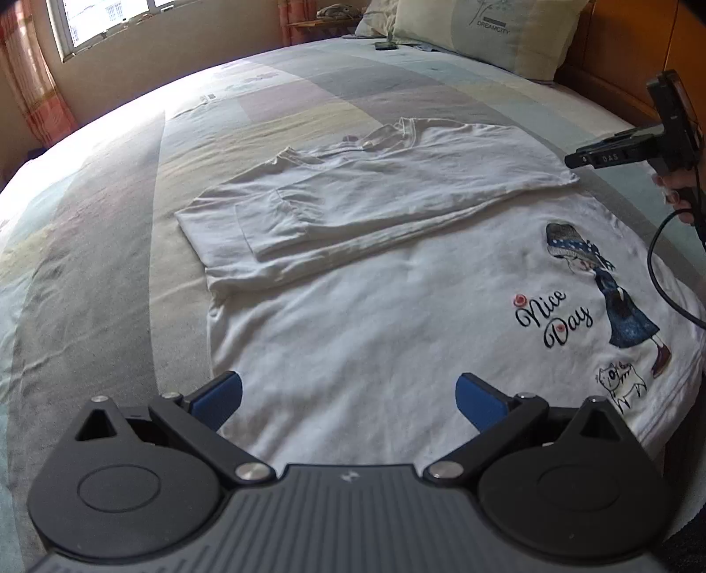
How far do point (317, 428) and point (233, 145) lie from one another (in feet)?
1.452

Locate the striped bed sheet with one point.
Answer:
[110, 264]

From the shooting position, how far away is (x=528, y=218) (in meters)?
0.302

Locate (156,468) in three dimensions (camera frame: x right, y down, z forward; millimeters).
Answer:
(-41, 36, 54)

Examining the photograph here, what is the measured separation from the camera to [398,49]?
926 mm

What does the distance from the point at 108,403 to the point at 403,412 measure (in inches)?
6.70

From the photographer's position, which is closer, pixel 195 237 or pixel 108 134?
pixel 195 237

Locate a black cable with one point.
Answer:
(650, 269)

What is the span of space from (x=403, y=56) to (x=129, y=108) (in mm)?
966

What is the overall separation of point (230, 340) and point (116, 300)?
0.154m

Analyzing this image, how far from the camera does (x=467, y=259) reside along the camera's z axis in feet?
0.907

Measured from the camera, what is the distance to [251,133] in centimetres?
47.4

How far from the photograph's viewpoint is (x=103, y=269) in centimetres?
30.5

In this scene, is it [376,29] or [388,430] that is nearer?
[388,430]

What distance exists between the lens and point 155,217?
0.353m

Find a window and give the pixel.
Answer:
(110, 17)

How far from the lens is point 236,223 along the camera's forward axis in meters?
0.322

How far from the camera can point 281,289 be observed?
26.8 cm

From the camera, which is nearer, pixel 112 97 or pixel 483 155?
pixel 483 155

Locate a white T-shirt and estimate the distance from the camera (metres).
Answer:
(375, 318), 0.245 metres

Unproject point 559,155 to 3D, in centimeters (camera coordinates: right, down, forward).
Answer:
(32.1, -21.7, 39.5)
